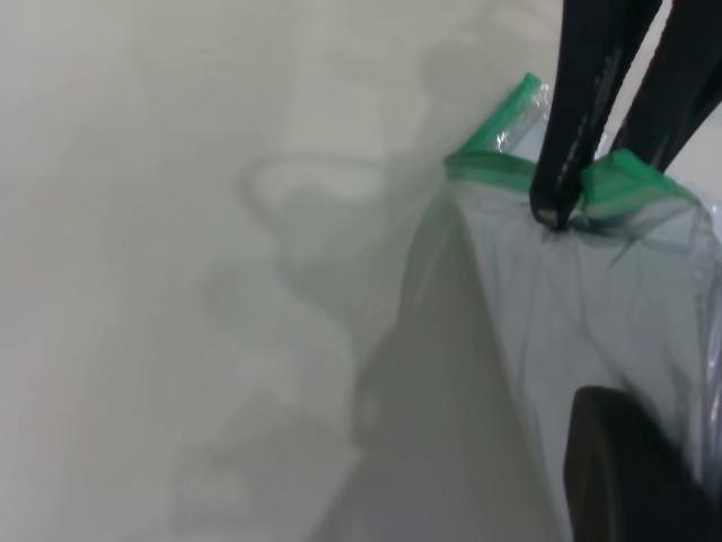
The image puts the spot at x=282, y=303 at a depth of 28.8 cm.
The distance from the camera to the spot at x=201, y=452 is 24.7 cm.
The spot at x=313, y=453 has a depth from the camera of 25.5 cm.
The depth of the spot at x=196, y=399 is 25.8 cm.
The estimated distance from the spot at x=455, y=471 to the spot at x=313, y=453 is 5.4 cm.
